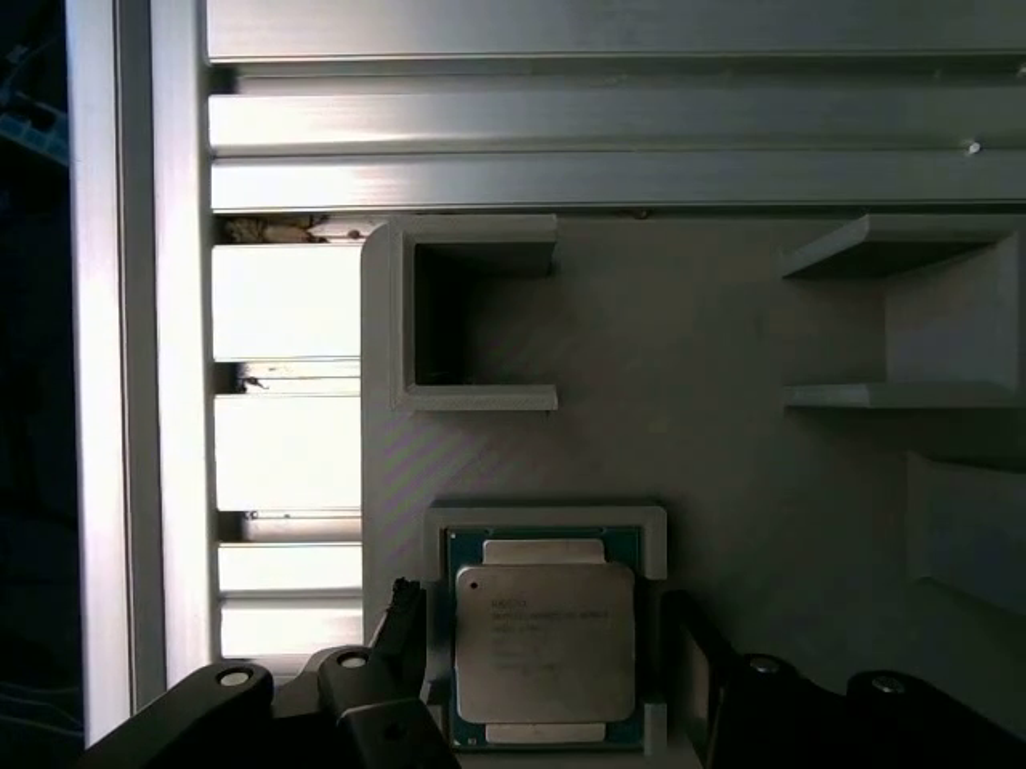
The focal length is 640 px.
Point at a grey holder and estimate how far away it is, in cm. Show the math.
Pixel: (440, 257)
Edge pixels: (459, 217), (461, 409)
Apparent size = sqrt((461 - 459)**2 + (409 - 217)**2) = 192 px
Actual size ~ 3.7 cm
Distance from the camera = focal length * actual size / apparent size = 640 * 3.7 / 192 = 12.3 cm
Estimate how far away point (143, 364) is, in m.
0.17
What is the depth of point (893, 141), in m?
0.17
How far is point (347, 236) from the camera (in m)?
0.17
